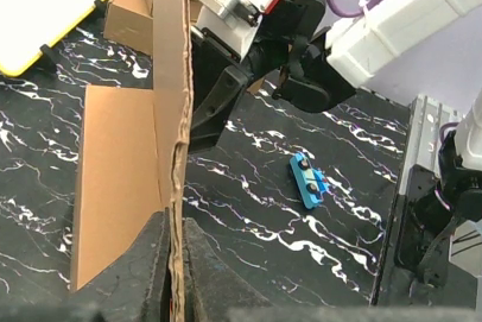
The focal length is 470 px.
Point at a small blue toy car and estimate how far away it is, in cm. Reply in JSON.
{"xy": [311, 182], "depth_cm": 62.5}
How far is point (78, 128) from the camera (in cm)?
61.1
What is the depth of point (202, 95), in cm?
45.0
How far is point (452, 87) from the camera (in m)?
0.811
